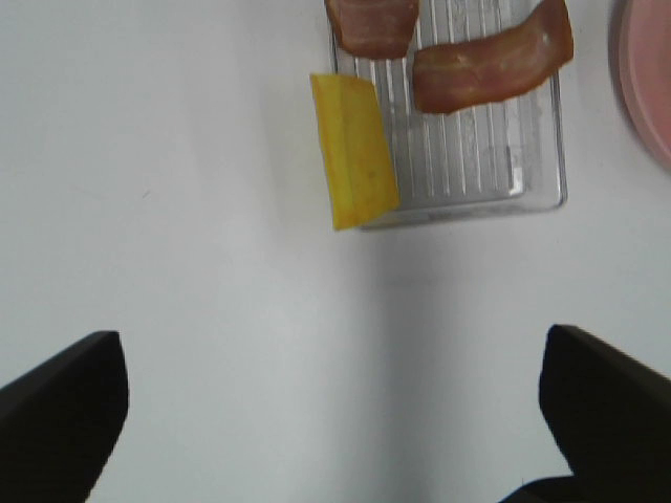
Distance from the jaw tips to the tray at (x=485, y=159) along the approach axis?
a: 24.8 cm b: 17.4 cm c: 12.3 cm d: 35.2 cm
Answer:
a
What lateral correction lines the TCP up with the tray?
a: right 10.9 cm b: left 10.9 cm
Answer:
a
